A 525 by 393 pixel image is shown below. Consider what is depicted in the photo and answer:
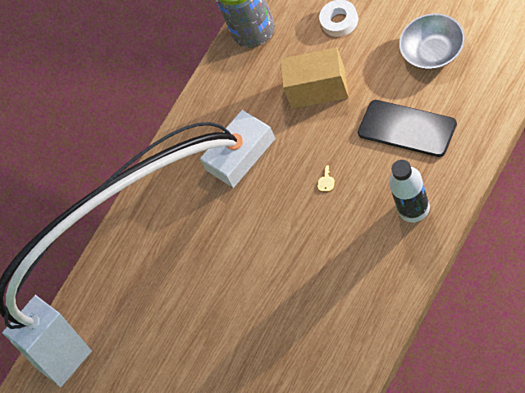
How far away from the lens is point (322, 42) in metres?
2.68

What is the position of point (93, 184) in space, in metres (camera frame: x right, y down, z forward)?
(-0.411, -0.029, 3.769)

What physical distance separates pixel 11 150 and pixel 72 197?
0.758 ft

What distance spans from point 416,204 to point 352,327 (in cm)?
21.7

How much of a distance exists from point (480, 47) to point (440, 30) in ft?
0.25

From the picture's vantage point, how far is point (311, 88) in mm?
2574

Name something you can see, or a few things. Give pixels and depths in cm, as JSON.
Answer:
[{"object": "bottle", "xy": [408, 191], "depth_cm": 238.9}]

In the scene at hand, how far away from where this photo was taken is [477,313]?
11.085 ft

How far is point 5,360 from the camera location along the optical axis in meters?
3.60

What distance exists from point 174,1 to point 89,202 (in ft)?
5.80

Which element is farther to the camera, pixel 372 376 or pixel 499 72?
pixel 499 72

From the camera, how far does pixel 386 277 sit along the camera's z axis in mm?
2439

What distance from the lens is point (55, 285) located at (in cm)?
366.0

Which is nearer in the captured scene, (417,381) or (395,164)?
(395,164)

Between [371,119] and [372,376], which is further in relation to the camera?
[371,119]

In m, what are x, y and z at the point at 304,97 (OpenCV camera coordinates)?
(0.071, -0.166, 2.599)

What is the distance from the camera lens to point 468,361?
3.33 meters

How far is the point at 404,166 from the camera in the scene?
237.0 cm
